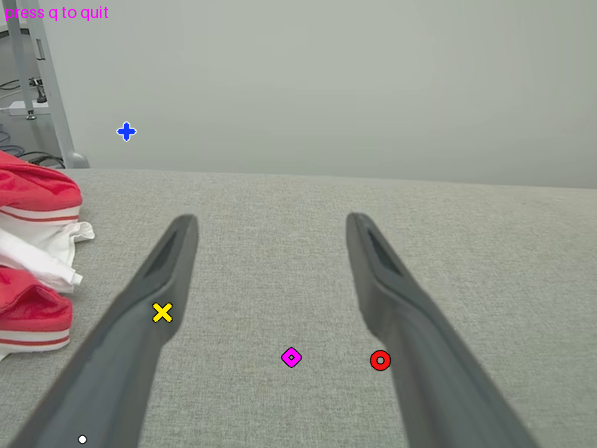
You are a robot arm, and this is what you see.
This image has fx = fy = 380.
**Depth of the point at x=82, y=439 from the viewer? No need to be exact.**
About 5 centimeters from the camera.

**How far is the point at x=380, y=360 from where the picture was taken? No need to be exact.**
The camera is 26 centimeters from the point at x=380, y=360.

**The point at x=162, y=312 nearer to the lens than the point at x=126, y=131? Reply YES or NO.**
YES

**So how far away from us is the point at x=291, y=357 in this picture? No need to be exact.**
The point at x=291, y=357 sits about 25 centimeters away.

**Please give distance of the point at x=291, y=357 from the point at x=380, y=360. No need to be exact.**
Around 6 centimeters.

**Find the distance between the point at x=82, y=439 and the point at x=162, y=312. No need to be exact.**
That's roughly 3 centimeters.

